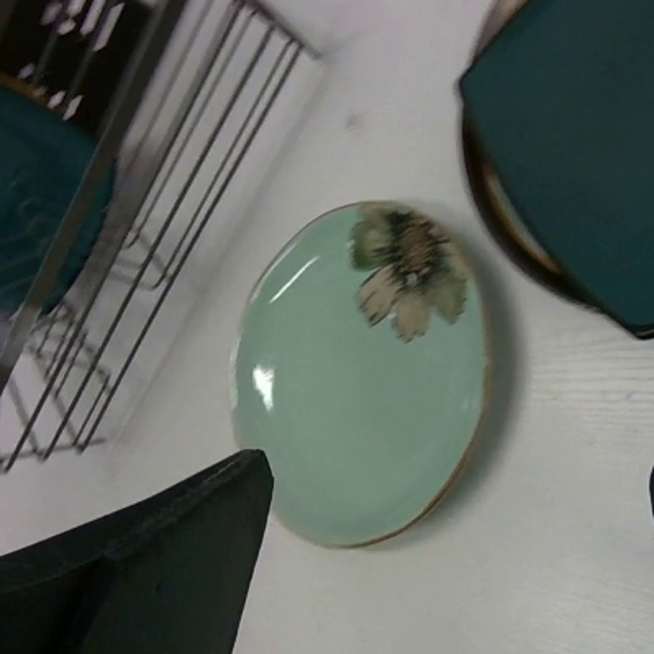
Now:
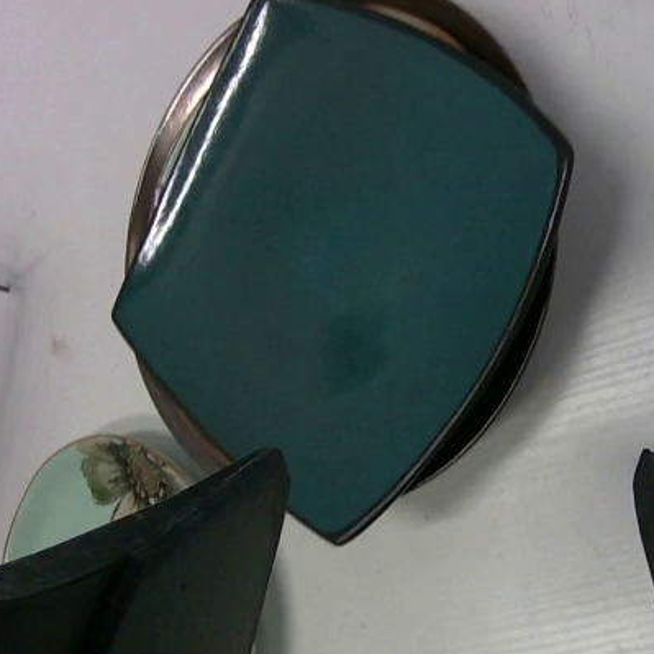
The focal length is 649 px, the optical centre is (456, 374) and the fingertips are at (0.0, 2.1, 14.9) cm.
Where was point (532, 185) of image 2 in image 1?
out of view
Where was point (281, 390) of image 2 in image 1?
[615, 189]
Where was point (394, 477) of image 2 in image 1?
out of view
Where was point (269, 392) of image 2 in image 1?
[602, 188]
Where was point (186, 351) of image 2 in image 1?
[523, 132]
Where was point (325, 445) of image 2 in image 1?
[650, 247]
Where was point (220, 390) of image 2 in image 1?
[548, 176]
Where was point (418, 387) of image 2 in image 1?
out of view
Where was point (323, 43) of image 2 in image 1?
out of view
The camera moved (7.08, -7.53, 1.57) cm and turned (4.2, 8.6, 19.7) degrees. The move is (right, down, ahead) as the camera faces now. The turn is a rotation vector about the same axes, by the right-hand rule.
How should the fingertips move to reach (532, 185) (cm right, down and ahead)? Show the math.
Match in image 1: out of view, so can't triangulate
Depth ≈ 21.1 cm
Right of the camera = (x - centre x) × depth / focal length = (532 - 456) × 21.1 / 649 = 2.5 cm
Down from the camera = (y - centre y) × depth / focal length = (185 - 374) × 21.1 / 649 = -6.1 cm
Offset = (right, down, depth) - fingertips = (2.5, -6.1, 21.1) - (0.0, 2.1, 14.9) = (2.5, -8.2, 6.2) cm
Would the fingertips close on that exact spot? no
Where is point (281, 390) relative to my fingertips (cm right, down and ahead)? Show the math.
Match in image 1: (615, 189)
Lens distortion: small
Without the rotation = (615, 189) rotated by (-4.2, -8.6, -19.7) degrees = (454, 217)
Parallax in x = 454 - 281 = 173 px
Pixels from centre = 454 - 456 = -2 px
Depth = (focal length × move right - pixels from centre × move ahead) / parallax = (649 × 7.08 - (-2) × 1.57) / 173 = (4594.92 - (-3.14)) / 173 = 4598.06 / 173 = 26.6 cm
Right of the camera = (x - centre x) × depth / focal length = (281 - 456) × 26.6 / 649 = -7.2 cm
Down from the camera = (y - centre y) × depth / focal length = (390 - 374) × 26.6 / 649 = 0.7 cm
Offset = (right, down, depth) - fingertips = (-7.2, 0.7, 26.6) - (0.0, 2.1, 14.9) = (-7.2, -1.4, 11.7) cm
Would the fingertips close on that exact spot? no
